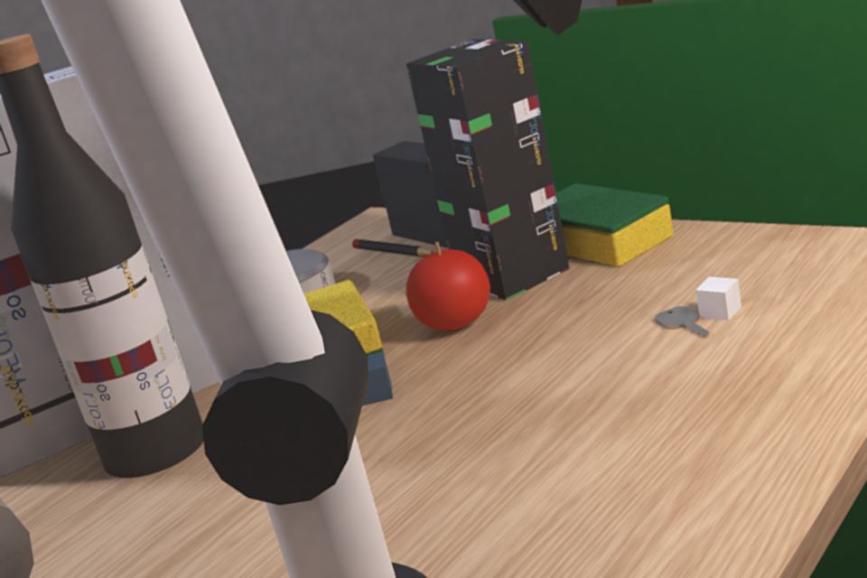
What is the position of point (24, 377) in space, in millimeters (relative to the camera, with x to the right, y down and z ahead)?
(-298, 65, 815)

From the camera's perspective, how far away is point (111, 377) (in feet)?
2.458

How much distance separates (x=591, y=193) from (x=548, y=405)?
30.9 cm

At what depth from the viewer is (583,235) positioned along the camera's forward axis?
3.099 ft

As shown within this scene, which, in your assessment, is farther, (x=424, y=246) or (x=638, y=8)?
(x=638, y=8)

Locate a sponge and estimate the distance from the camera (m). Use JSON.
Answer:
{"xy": [611, 223], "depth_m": 0.923}

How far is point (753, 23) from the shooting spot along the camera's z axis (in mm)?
1193

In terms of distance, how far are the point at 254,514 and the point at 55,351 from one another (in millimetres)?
225

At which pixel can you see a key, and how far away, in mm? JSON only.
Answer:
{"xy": [680, 320], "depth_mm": 811}

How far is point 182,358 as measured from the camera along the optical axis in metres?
0.872

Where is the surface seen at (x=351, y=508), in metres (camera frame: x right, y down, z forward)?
(-0.036, 0.098, 0.497)

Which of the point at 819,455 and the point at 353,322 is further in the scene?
the point at 353,322

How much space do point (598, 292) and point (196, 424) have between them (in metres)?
0.329

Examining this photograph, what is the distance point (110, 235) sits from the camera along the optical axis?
2.381 feet

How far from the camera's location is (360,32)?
3.896 metres

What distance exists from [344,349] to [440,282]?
0.361 metres

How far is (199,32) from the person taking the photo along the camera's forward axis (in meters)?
3.909

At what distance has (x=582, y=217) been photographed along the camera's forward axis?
3.119 feet

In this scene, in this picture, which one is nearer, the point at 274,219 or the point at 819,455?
the point at 819,455
